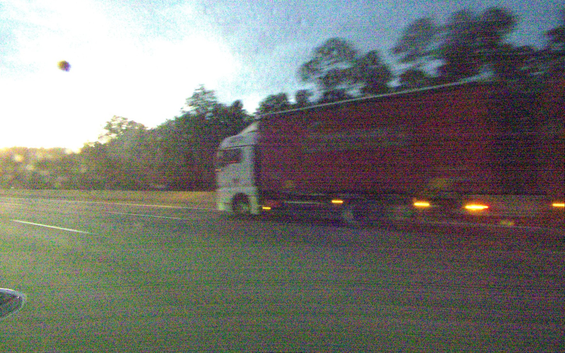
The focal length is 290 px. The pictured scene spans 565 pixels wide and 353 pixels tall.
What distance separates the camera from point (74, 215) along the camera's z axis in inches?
518

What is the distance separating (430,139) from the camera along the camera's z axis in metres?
8.08

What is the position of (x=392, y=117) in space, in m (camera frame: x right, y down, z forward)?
(3.27, -1.84, 8.62)

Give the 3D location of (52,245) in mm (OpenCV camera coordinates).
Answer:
(-5496, 1457, 6897)

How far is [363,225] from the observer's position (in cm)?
991

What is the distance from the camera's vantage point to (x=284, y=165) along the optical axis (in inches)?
420

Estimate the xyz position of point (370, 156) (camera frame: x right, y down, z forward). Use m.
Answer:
(2.73, -0.75, 8.97)

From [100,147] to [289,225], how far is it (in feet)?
210

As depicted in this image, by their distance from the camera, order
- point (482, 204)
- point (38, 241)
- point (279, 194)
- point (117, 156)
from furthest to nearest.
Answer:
point (117, 156), point (279, 194), point (482, 204), point (38, 241)

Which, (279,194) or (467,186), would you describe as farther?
(279,194)

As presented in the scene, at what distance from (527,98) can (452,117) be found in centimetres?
158

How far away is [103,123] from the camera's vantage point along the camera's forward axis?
6104 cm

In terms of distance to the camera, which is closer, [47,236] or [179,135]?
[47,236]

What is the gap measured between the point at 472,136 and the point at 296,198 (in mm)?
6004

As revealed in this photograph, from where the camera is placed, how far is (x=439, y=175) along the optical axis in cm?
799

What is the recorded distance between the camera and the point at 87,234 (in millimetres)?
8328

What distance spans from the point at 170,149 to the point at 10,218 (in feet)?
189

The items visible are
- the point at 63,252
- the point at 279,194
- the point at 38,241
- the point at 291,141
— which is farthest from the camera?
the point at 279,194

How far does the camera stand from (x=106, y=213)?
13.9 meters

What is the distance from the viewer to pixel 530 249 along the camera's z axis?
6.40 m

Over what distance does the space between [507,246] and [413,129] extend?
11.9 ft

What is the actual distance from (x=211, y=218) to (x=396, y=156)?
7527 millimetres

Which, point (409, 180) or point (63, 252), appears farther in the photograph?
point (409, 180)
